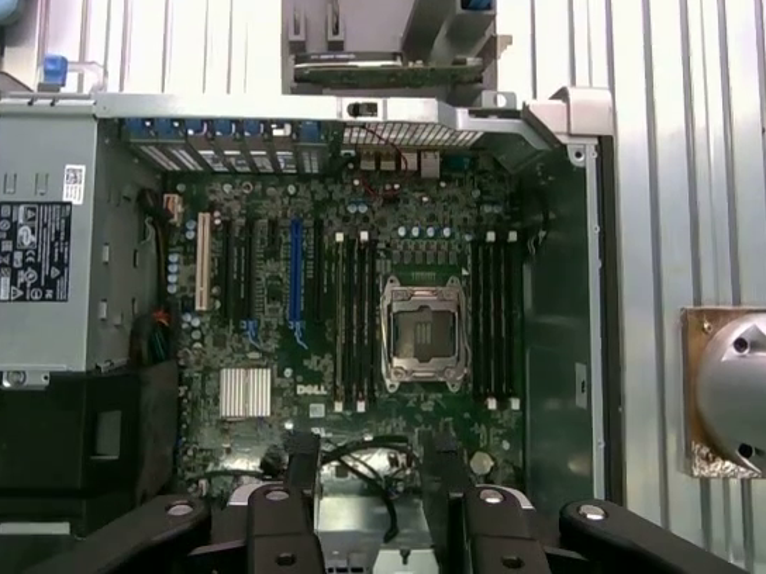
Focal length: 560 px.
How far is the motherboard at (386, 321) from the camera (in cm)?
50.4
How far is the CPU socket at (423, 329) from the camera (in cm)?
50.0
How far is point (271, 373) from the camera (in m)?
0.494
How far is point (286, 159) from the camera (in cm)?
46.0
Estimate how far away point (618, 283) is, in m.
0.365
